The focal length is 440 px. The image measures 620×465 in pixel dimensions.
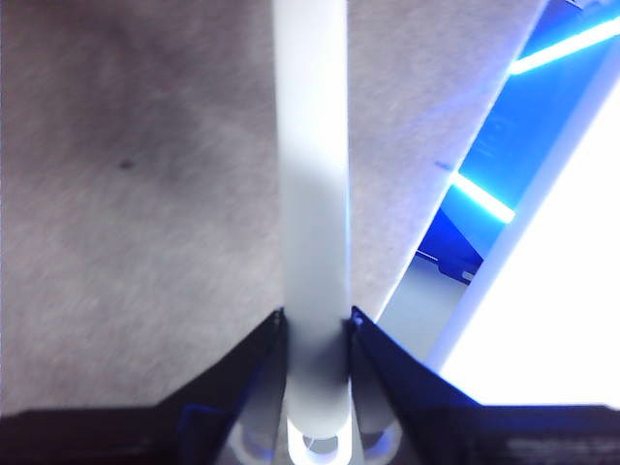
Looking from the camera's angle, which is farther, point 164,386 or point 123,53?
point 164,386

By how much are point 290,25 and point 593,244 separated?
212mm

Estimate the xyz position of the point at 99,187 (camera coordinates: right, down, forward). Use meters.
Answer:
(-0.110, -0.023, 0.224)

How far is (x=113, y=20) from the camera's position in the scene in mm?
204

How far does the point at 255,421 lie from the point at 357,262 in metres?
0.150

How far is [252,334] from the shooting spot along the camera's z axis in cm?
11.0

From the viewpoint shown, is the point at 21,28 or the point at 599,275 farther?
the point at 599,275

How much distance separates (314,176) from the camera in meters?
0.109

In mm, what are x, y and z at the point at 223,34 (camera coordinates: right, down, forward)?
(-44, -93, 206)

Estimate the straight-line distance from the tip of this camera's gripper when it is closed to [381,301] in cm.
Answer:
11.5

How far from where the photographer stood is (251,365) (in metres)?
0.094

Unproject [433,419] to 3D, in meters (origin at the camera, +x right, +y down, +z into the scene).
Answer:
(0.017, 0.027, 0.063)

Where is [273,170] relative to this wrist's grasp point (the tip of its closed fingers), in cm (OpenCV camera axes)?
(-2.2, -5.9, 8.9)

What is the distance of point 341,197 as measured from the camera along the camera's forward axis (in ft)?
0.364

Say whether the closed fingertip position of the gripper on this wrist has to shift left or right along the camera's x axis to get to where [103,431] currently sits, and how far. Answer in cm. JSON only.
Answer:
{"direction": "left", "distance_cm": 2.6}

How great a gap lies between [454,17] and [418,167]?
0.070 meters

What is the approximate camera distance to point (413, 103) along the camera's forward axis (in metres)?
0.215

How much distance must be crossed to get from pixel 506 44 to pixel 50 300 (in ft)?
0.875

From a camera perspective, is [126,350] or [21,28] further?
[126,350]

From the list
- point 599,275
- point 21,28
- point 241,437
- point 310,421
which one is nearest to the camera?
point 241,437

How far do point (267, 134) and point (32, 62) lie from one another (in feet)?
0.378

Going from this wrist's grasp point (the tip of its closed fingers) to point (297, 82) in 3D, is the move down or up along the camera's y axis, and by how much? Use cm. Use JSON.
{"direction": "up", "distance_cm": 6.3}

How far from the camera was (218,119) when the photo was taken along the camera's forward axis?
0.215m

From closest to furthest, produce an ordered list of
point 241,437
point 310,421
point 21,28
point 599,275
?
point 241,437, point 310,421, point 21,28, point 599,275

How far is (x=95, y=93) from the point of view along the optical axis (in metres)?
0.212

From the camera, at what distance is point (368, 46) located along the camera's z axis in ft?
0.681

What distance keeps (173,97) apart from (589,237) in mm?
226
